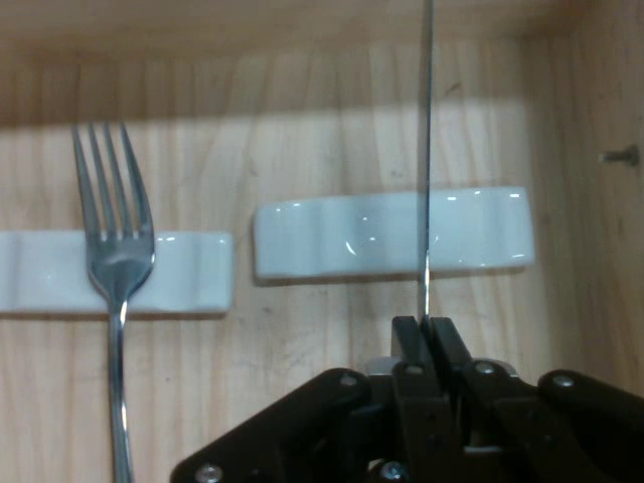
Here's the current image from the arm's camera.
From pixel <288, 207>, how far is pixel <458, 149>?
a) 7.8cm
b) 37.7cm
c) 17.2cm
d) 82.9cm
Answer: a
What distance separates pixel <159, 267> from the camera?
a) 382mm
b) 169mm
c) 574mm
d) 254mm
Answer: d
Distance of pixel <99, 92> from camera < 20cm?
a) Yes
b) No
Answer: b
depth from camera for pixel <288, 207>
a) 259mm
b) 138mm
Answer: a
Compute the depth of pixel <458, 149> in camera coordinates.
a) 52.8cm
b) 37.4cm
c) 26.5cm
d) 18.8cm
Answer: c
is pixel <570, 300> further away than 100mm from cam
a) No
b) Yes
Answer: b
